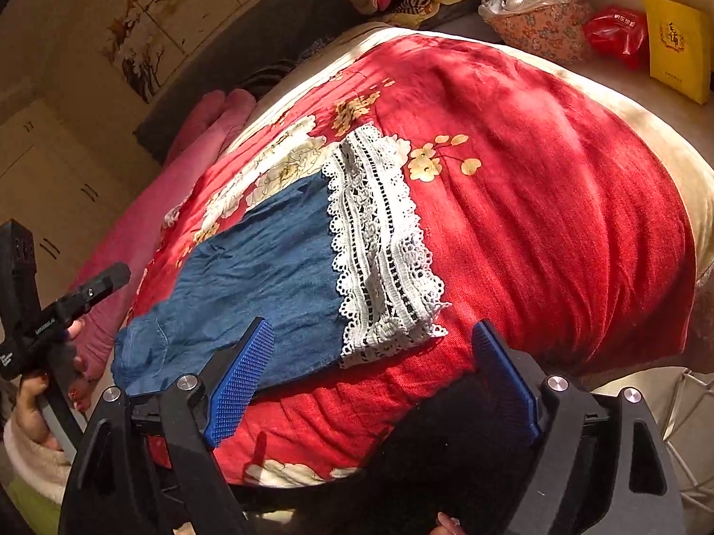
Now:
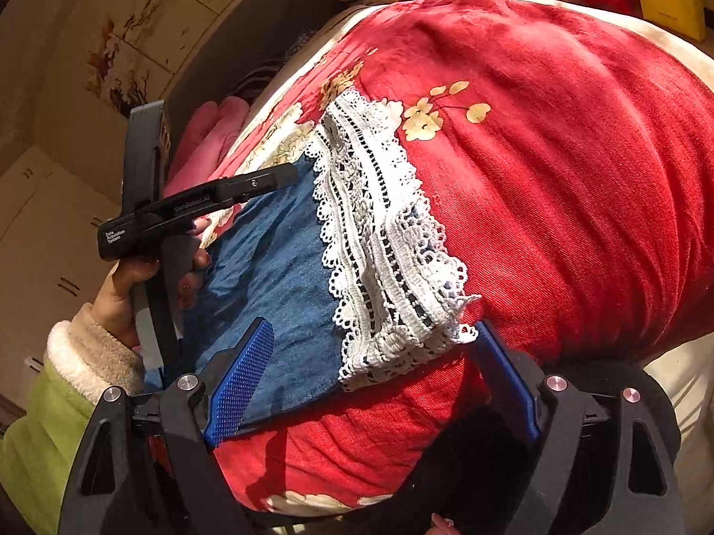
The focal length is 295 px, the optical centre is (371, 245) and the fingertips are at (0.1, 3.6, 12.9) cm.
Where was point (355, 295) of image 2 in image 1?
[358, 294]
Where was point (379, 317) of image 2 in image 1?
[378, 311]
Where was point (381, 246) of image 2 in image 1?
[386, 261]
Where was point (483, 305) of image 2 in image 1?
[453, 311]
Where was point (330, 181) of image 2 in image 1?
[344, 201]
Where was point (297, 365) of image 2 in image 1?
[301, 344]
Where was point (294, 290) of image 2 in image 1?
[305, 285]
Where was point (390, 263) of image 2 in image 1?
[392, 274]
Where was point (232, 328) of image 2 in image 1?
[238, 310]
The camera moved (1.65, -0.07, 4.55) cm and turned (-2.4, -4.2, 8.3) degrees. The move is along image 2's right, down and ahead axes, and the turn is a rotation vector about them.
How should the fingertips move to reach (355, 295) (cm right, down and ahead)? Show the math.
Same point in image 1: (358, 294)
Lens distortion: small
With the camera's turn undone = (358, 294) rotated by (2.4, 4.2, -8.3) degrees = (386, 281)
Parallax in x = 386 - 355 = 31 px
Pixels from centre = 386 - 371 = 15 px
Depth = (focal length * move right - pixels from centre * move ahead) / parallax = (295 * 1.65 - 15 * 4.55) / 31 = (486.75 - 68.25) / 31 = 418.5 / 31 = 13.5 cm
Right of the camera = (x - centre x) * depth / focal length = (355 - 371) * 13.5 / 295 = -0.7 cm
Down from the camera = (y - centre y) * depth / focal length = (295 - 245) * 13.5 / 295 = 2.3 cm
From the fingertips = (right, down, depth) - fingertips = (-0.7, 2.3, 13.5) - (0.1, 3.6, 12.9) = (-0.8, -1.3, 0.6) cm
Between the fingers? maybe
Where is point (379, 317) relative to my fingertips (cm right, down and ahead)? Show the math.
Same point in image 1: (378, 311)
Lens distortion: small
With the camera's turn undone = (378, 311) rotated by (2.4, 4.2, -8.3) degrees = (408, 295)
Parallax in x = 408 - 379 = 29 px
Pixels from centre = 408 - 371 = 37 px
Depth = (focal length * move right - pixels from centre * move ahead) / parallax = (295 * 1.65 - 37 * 4.55) / 29 = (486.75 - 168.35) / 29 = 318.4 / 29 = 11.0 cm
Right of the camera = (x - centre x) * depth / focal length = (379 - 371) * 11.0 / 295 = 0.3 cm
Down from the camera = (y - centre y) * depth / focal length = (317 - 245) * 11.0 / 295 = 2.7 cm
From the fingertips = (right, down, depth) - fingertips = (0.3, 2.7, 11.0) - (0.1, 3.6, 12.9) = (0.2, -0.9, -1.9) cm
Between the fingers? maybe
